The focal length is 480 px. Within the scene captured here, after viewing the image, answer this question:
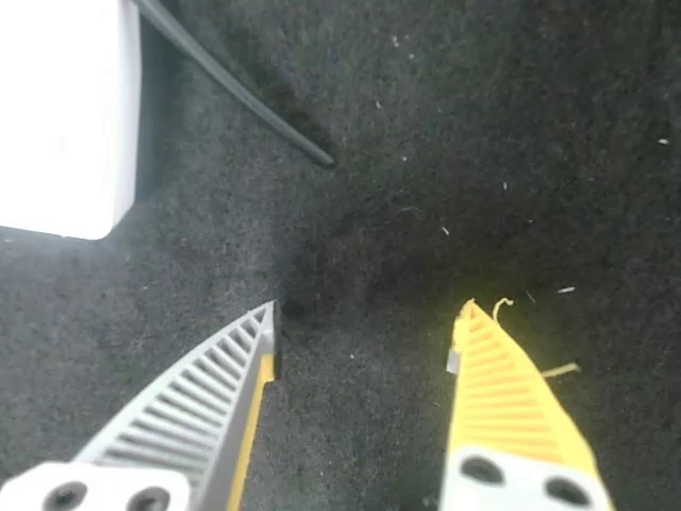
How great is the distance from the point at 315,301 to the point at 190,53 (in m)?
0.066

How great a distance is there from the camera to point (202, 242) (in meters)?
0.122

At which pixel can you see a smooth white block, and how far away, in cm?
(64, 106), 9.5 cm

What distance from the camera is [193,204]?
0.389 ft

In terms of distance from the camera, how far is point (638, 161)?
118 millimetres

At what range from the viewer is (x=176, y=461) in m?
0.077

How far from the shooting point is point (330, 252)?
0.406ft

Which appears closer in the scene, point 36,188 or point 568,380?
point 36,188

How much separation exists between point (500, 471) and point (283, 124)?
0.082 m

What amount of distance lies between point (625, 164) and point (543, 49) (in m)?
0.035

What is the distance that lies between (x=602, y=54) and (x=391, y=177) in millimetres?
54

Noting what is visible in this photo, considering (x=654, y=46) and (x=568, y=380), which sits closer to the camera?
(x=654, y=46)

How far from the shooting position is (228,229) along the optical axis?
0.397ft

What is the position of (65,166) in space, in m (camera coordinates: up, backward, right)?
(0.017, -0.098, -0.053)

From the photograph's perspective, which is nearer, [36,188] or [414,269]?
[36,188]

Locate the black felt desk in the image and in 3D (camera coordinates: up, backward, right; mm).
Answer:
(479, 128), at (28, -114, 36)

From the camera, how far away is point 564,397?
0.142m

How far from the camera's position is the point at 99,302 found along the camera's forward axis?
0.411 ft

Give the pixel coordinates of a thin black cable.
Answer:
(234,89)

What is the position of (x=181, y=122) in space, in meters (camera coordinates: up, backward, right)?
(0.029, -0.112, -0.034)
